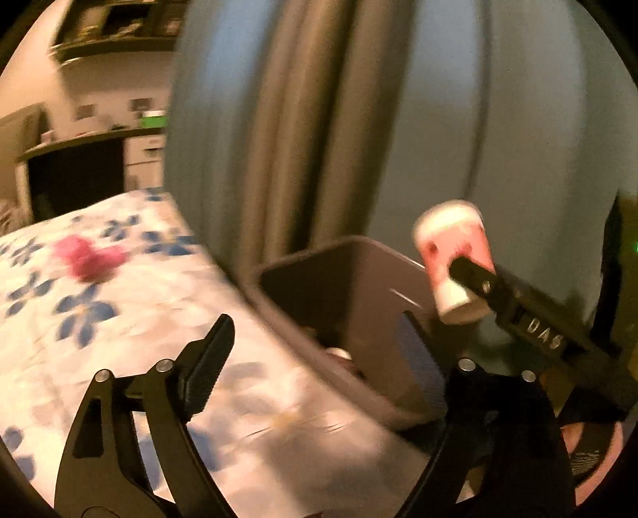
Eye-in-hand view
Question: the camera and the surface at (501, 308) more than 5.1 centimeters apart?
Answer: Yep.

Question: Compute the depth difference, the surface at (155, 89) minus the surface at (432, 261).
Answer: 99.7 centimeters.

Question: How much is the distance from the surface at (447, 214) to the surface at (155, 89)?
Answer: 200.3 centimeters.

